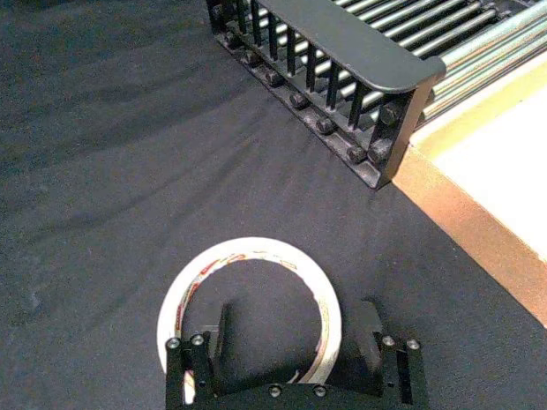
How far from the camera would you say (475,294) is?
0.184 meters

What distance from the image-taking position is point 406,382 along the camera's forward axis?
0.143 m

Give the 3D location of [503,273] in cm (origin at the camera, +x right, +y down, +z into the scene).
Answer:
(12.3, 3.7, 18.2)

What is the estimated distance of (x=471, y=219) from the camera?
0.599ft

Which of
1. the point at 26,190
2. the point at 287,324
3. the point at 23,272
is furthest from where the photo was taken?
the point at 26,190

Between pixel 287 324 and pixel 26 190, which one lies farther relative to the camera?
pixel 26 190

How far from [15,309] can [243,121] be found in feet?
0.615

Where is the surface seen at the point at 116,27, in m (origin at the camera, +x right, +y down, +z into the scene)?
(-0.156, -0.176, 0.345)

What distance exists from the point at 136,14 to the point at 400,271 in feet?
1.161

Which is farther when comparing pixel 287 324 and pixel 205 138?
pixel 205 138

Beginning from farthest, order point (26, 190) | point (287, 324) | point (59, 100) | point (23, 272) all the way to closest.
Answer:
point (59, 100), point (26, 190), point (23, 272), point (287, 324)

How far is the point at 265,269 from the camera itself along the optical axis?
19.9 cm

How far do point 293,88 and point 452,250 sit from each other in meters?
0.158

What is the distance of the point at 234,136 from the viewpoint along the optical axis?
257 mm

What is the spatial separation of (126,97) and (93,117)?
31 mm

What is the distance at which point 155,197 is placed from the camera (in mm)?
232

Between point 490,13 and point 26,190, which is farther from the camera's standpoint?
point 490,13

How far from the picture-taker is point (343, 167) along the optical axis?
0.236m

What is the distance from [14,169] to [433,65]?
0.281 meters

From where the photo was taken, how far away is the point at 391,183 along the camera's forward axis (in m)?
0.226

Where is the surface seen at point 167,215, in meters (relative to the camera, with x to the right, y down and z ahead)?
(-0.068, 0.007, 0.224)

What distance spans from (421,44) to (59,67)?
32.0 centimetres

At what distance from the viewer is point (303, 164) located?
0.785 feet
